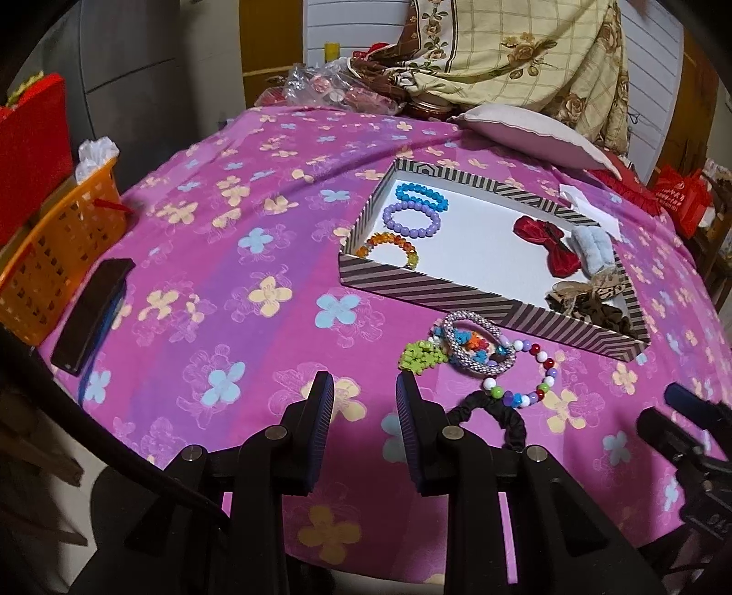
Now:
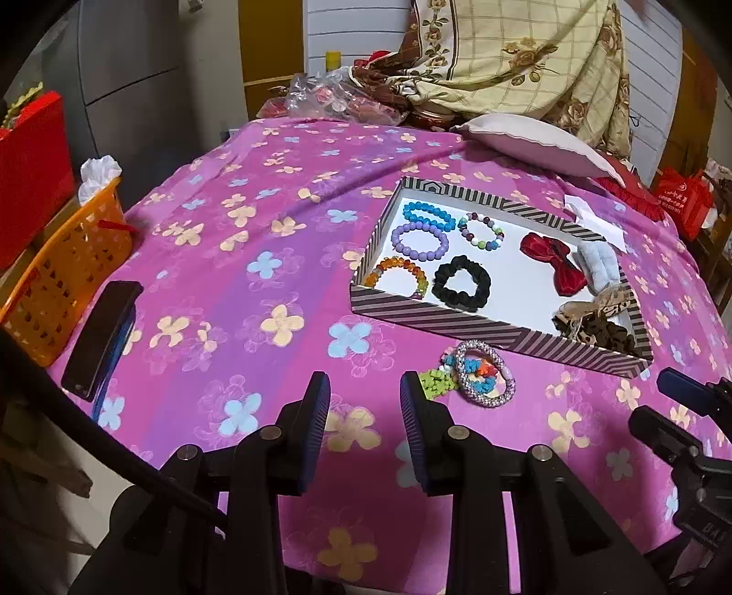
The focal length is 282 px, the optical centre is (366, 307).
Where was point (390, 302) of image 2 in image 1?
[379, 272]
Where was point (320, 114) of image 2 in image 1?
[318, 103]
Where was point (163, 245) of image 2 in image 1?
[157, 223]
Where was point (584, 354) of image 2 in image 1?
[579, 332]
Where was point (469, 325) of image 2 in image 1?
[459, 296]
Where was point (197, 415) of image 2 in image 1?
[180, 385]
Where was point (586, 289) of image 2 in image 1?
[580, 271]
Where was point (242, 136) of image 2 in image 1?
[239, 123]
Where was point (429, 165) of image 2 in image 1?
[424, 152]
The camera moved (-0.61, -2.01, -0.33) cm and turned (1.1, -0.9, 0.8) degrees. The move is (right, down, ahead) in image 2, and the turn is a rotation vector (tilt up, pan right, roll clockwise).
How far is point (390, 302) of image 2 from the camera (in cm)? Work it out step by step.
Same point in image 1: (379, 272)
Lens distortion: small
Corrected for the turn = (379, 272) rotated by (-1.1, 0.9, -0.8) degrees = (383, 277)
Disparity in y = 277 - 302 = -25 px
Pixels from centre = 277 - 307 = -30 px
Depth = (focal length · move down - pixels from centre · move ahead) / disparity = (282 · (-2.01) - (-30) · (-0.33)) / (-25) = (-566.82 - 9.9) / (-25) = -576.72 / (-25) = 23.1 cm
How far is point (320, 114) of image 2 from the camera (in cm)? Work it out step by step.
Same point in image 1: (318, 103)
Lens distortion: too large to triangulate
Estimated depth ≈ 71.2 cm
